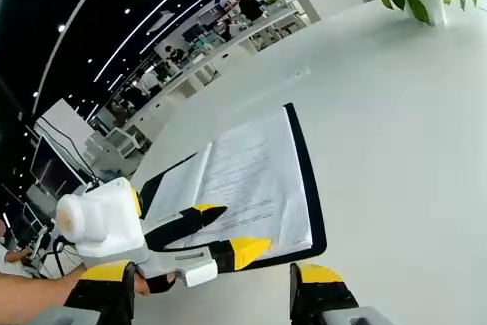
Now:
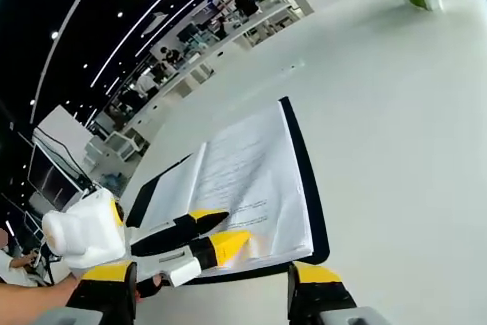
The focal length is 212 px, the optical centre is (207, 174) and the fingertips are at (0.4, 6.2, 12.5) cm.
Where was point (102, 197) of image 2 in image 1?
[124, 184]
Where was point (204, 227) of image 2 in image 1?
[209, 218]
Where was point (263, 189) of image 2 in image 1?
[267, 188]
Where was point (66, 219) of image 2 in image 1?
[87, 203]
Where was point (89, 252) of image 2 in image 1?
[108, 240]
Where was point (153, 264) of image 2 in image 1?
[168, 261]
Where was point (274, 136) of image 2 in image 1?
[278, 139]
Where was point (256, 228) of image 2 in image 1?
[261, 223]
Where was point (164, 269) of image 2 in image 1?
[180, 267]
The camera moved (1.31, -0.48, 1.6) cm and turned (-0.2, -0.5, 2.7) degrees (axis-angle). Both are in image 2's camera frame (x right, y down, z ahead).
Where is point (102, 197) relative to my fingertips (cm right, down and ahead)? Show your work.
Match in image 1: (124, 184)
Lens distortion: too large to triangulate
Depth by eye ≈ 17.2 cm
Right of the camera ≈ -9.4 cm
Down from the camera ≈ 2.0 cm
From the fingertips = (right, down, depth) − fingertips = (-9.4, 2.0, 17.2) − (0.4, 6.2, 12.5) = (-9.8, -4.2, 4.7) cm
If I closed now, would that point be between the fingertips? no
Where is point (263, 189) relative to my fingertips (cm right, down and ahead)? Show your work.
Match in image 1: (267, 188)
Lens distortion: small
Without the rotation = (267, 188) rotated by (0.2, 0.5, -2.7) degrees = (270, 184)
Disparity in x = 270 − 263 = 7 px, too small to triangulate
Depth by eye ≈ 25.1 cm
Right of the camera ≈ 6.8 cm
Down from the camera ≈ 1.8 cm
From the fingertips = (right, down, depth) − fingertips = (6.8, 1.8, 25.1) − (0.4, 6.2, 12.5) = (6.4, -4.4, 12.6) cm
If I closed now, would that point be between the fingertips? no
